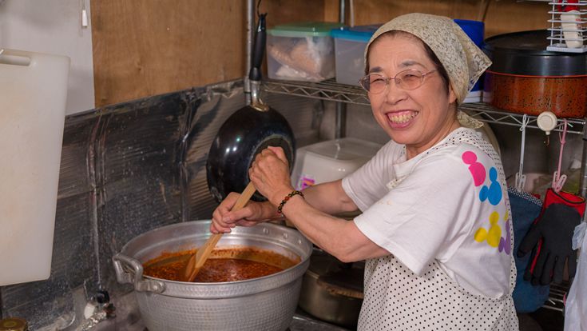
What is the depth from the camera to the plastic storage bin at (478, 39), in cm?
184.8
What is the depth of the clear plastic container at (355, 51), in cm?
207.4
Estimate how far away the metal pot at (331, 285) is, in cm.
198.2
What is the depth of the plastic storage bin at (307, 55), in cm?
216.2
